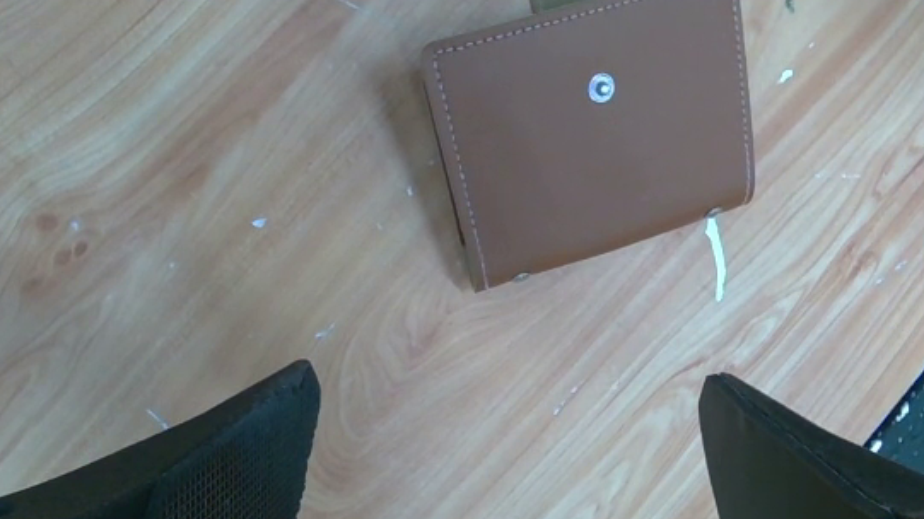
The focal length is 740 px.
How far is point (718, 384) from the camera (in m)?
0.136
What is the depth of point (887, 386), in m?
0.307
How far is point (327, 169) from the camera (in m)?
0.231
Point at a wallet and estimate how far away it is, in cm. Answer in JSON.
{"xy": [586, 96], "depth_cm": 22.4}
